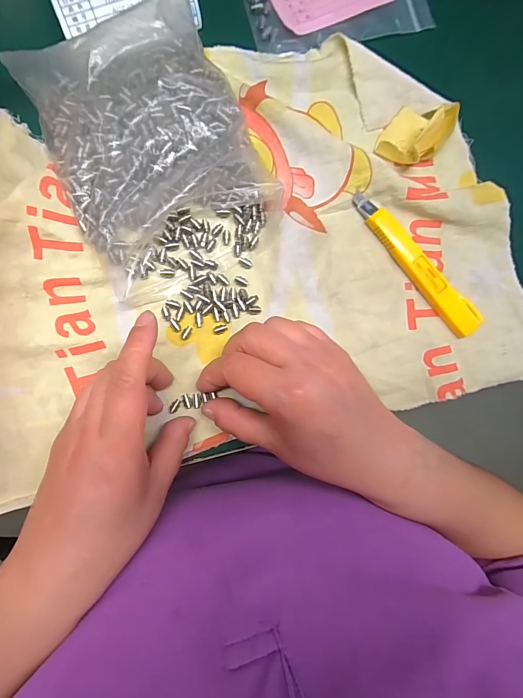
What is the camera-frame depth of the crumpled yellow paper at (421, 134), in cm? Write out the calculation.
Edge pixels: (449, 103), (395, 164)
True size across the line of sight: about 6.2 cm
Size in the image = sqrt((449 - 395)^2 + (164 - 103)^2) = 81 px
Focal length: about 340 px
Depth = focal length * true size / size in the image = 340 * 6.2 / 81 = 26.0 cm
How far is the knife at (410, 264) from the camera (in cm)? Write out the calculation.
Edge pixels: (355, 193), (474, 331)
True size across the line of sight: about 13.7 cm
Size in the image = sqrt((474 - 355)^2 + (331 - 193)^2) = 182 px
Depth = focal length * true size / size in the image = 340 * 13.7 / 182 = 25.6 cm
